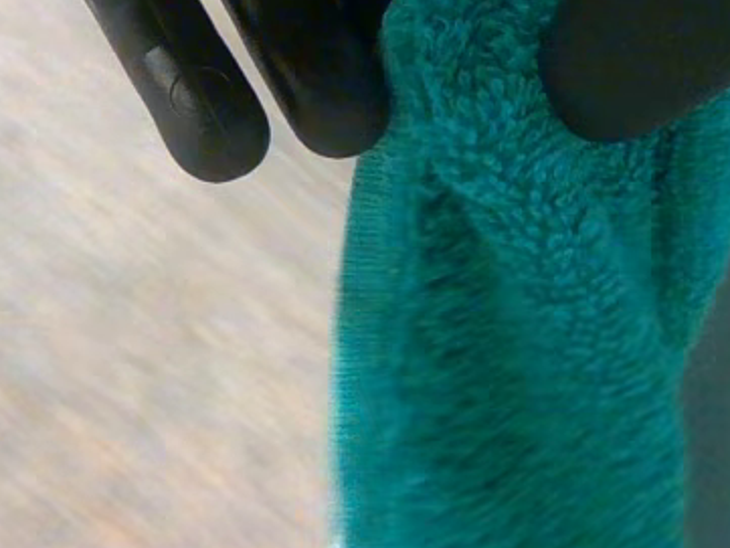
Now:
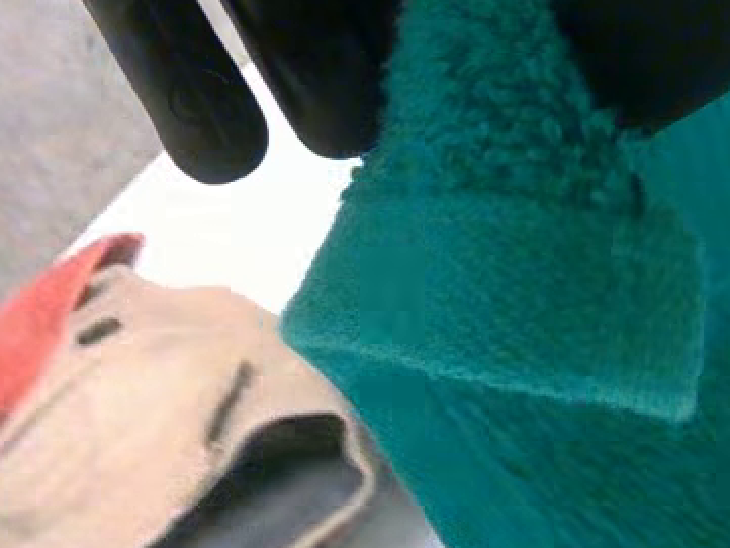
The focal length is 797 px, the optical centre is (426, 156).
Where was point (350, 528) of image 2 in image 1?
out of view
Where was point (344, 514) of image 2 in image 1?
out of view
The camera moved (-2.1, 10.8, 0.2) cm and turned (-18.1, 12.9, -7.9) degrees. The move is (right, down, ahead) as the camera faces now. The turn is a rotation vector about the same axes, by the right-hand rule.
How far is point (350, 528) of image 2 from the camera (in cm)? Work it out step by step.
Match in image 1: out of view, so can't triangulate
Depth: about 22.7 cm
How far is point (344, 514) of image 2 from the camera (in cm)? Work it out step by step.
Match in image 1: out of view, so can't triangulate
Depth: about 17.4 cm
